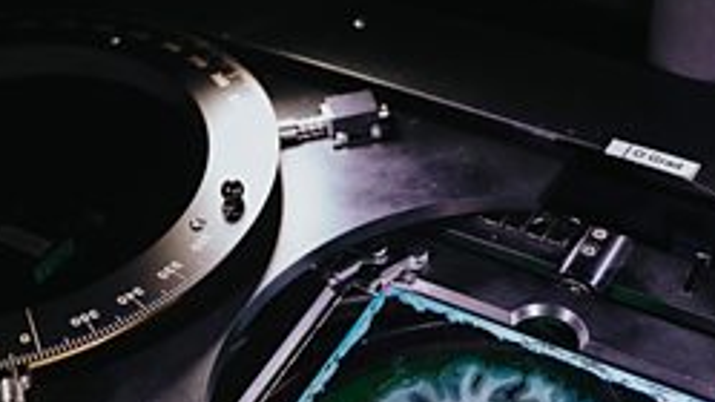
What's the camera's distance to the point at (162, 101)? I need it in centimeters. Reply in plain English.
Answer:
From where the picture was taken, the point at (162, 101) is about 141.0 centimeters away.
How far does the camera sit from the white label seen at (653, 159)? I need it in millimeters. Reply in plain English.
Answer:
Along the camera's viewing axis, the white label seen at (653, 159) is 1312 millimeters out.
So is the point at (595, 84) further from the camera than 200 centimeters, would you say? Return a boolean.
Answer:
false
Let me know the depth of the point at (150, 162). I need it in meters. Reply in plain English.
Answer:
Looking through the camera, the point at (150, 162) is about 1.397 meters away.
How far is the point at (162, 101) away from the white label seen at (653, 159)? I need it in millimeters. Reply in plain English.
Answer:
As the crow flies, the point at (162, 101) to the white label seen at (653, 159) is 268 millimeters.
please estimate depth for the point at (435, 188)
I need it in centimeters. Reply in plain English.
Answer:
The estimated depth of the point at (435, 188) from the camera is 133.0 centimeters.
